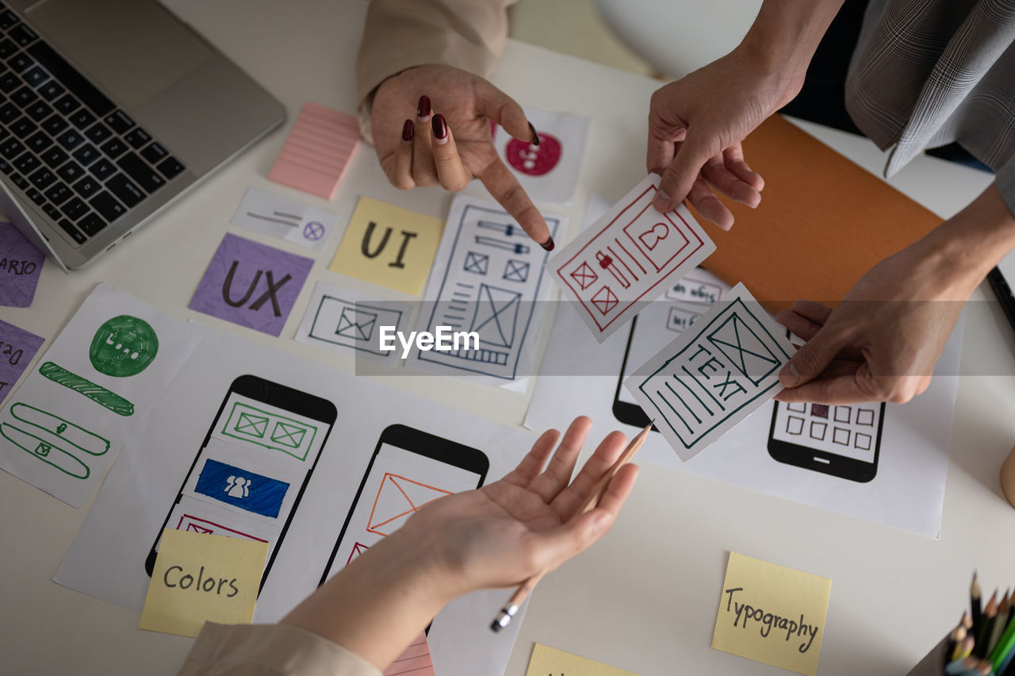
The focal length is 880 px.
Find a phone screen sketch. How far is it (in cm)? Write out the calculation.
Position in the image: (253, 465)
Edge pixels: (149, 574), (304, 392)
Span in the image = √((304 − 149)² + (574 − 392)²) = 239 px
Physical span ≈ 17.6 cm
Distance from the camera = focal length × physical span ÷ span in the image = 880 × 17.6 ÷ 239 = 64.8 cm
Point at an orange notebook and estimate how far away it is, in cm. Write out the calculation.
Position in the image: (810, 220)
Edge pixels: (710, 236), (938, 217)
Span in the image = √((938 − 710)² + (236 − 217)²) = 229 px
Physical span ≈ 18.6 cm
Distance from the camera = focal length × physical span ÷ span in the image = 880 × 18.6 ÷ 229 = 71.5 cm
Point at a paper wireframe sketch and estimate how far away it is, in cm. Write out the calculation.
Position in the image: (484, 290)
Edge pixels: (476, 374), (495, 203)
Span in the image = √((495 − 476)² + (374 − 203)²) = 172 px
Physical span ≈ 13.8 cm
Distance from the camera = focal length × physical span ÷ span in the image = 880 × 13.8 ÷ 172 = 70.6 cm
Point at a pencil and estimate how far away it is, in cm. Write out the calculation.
Position in the image: (580, 512)
Edge pixels: (492, 629), (653, 420)
Span in the image = √((653 − 492)² + (629 − 420)²) = 264 px
Physical span ≈ 15.7 cm
Distance from the camera = focal length × physical span ÷ span in the image = 880 × 15.7 ÷ 264 = 52.3 cm
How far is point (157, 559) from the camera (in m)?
0.621
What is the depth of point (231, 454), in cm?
65.4
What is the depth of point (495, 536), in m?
0.523
